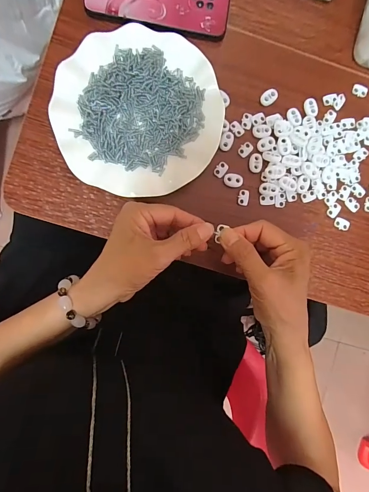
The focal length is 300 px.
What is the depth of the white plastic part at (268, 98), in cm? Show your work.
Edges: (261, 104), (276, 90)
Real size ≈ 2.6 cm
Size in pixels = √((276 - 261)² + (104 - 90)²) = 21 px
Distance = focal length · real size / size in pixels = 300 · 2.6 / 21 = 37.1 cm
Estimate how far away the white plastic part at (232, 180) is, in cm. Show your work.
Edges: (223, 180), (243, 180)
Real size ≈ 2.4 cm
Size in pixels = 243 - 223 = 20 px
Distance = focal length · real size / size in pixels = 300 · 2.4 / 20 = 36.0 cm
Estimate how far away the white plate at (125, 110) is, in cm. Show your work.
Edges: (47, 109), (224, 109)
Real size ≈ 20.1 cm
Size in pixels = 224 - 47 = 177 px
Distance = focal length · real size / size in pixels = 300 · 20.1 / 177 = 34.1 cm
